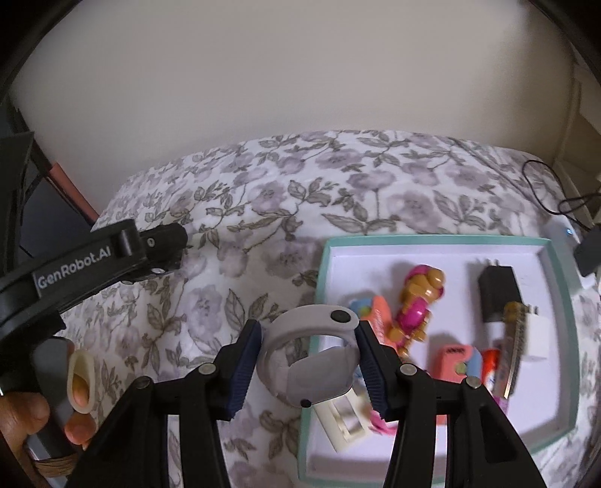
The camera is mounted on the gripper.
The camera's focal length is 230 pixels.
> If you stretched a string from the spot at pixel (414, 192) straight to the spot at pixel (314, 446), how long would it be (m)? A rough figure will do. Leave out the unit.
0.31
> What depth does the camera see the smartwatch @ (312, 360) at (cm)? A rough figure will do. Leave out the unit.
11
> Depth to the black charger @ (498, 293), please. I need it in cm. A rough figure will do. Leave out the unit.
16
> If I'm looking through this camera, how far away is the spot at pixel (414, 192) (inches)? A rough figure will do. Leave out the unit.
11
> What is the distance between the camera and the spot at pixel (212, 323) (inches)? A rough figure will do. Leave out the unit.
10
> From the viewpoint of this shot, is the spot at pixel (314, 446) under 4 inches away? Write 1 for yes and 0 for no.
0
